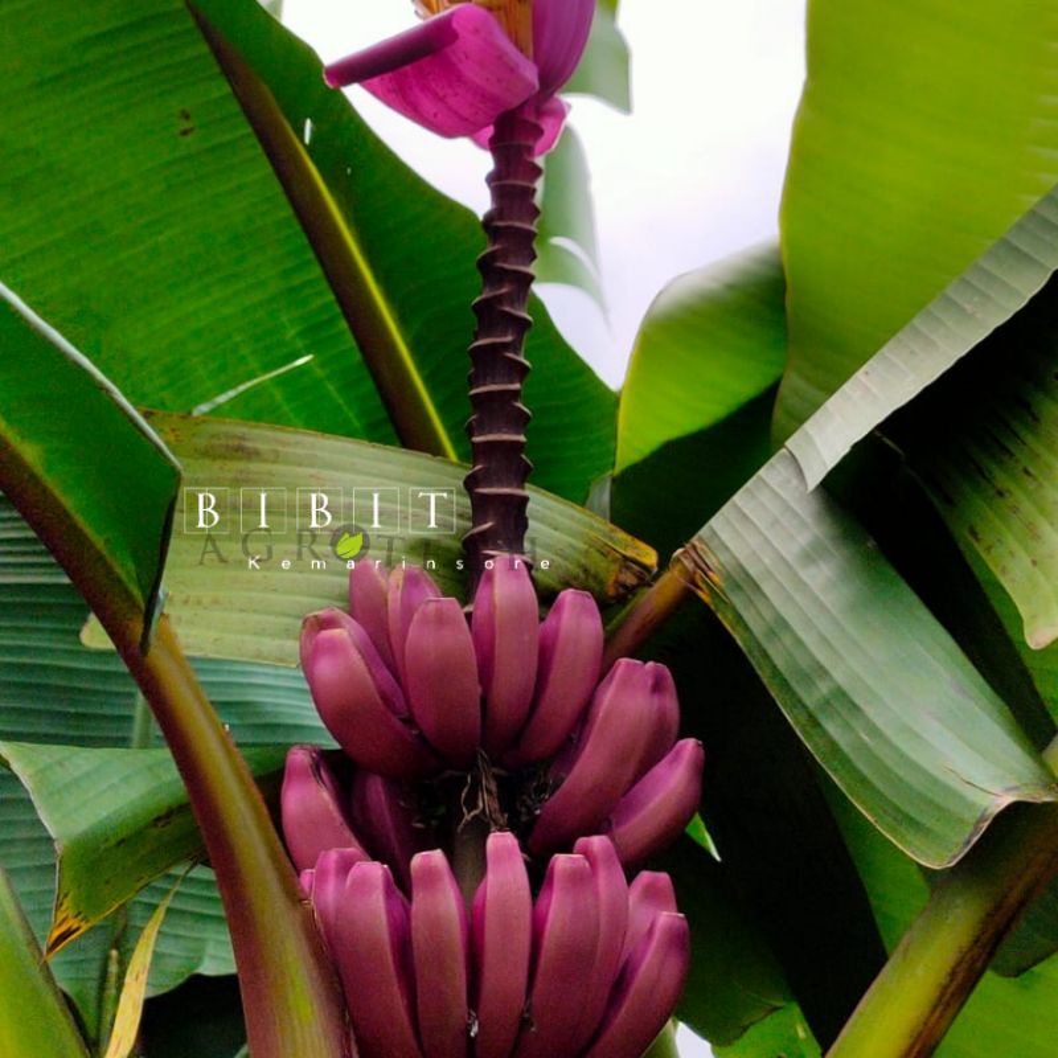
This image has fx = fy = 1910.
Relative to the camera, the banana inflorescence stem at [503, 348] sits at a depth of 791 millimeters.
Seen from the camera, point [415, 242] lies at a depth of 979 millimeters.
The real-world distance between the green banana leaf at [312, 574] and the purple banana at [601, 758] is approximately 148 millimeters.
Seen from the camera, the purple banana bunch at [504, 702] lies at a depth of 752 millimeters.
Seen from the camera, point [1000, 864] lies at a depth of 703 millimeters.
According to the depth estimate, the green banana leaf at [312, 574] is 801 millimeters from the camera.
